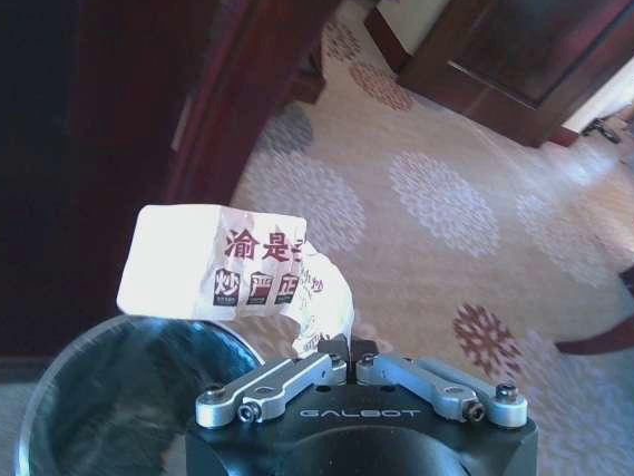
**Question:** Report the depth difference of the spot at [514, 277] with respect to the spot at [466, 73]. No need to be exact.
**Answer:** -50 cm

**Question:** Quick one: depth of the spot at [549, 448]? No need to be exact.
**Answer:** 94 cm

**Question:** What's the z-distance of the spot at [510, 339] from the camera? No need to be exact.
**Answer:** 113 cm

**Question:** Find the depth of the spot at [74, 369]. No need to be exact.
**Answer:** 40 cm

